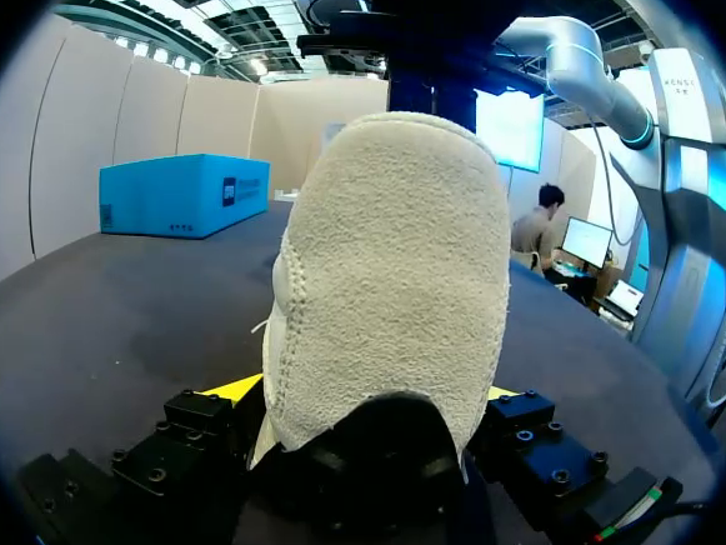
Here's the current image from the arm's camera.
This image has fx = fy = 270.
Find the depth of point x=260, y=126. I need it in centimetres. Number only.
226.7
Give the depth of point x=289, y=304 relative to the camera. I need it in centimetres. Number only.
6.4
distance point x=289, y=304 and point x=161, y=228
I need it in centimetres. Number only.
45.4
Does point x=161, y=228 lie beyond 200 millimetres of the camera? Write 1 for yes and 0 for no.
1
